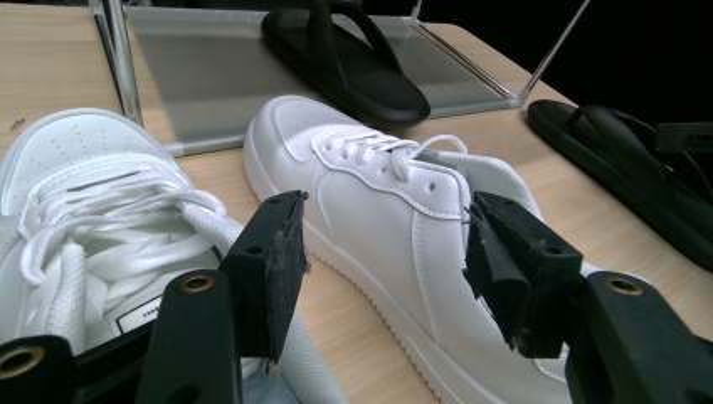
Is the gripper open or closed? It is open.
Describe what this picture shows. A black gripper reaches toward a pair of white lace-up sneakers on a light wooden surface, with black flip-flops and a metal-framed rack behind them.
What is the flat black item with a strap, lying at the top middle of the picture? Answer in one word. Sandal
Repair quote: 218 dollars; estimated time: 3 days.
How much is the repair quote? The repair quote is 218 dollars.
How much further from the camera does the white sneaker @ (396,244) appear to be than the spot at pixel (205,263)? Around 32 mm
